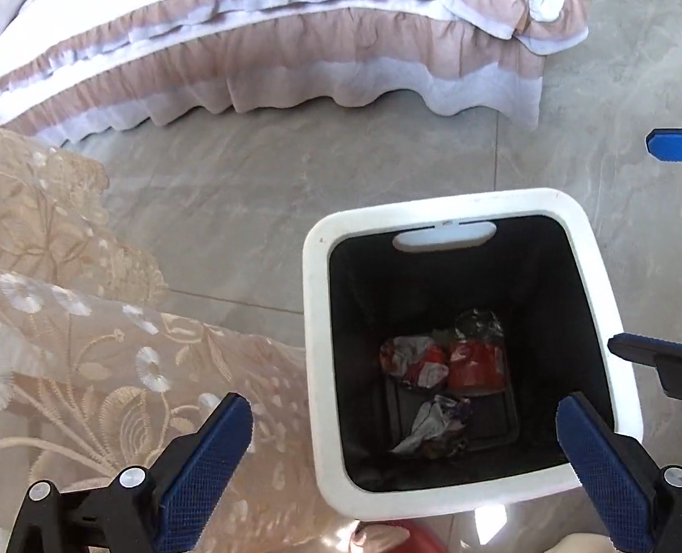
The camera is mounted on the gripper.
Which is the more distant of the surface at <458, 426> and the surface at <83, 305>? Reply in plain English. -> That's the surface at <458, 426>.
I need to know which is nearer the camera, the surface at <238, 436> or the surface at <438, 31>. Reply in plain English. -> The surface at <238, 436> is nearer.
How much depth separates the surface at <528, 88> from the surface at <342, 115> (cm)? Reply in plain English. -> Something like 22.0 centimeters.
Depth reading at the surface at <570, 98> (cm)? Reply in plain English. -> The surface at <570, 98> sits about 64.0 centimeters away.
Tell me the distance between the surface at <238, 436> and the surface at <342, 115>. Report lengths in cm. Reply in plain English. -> Around 72.6 centimeters, point to point.
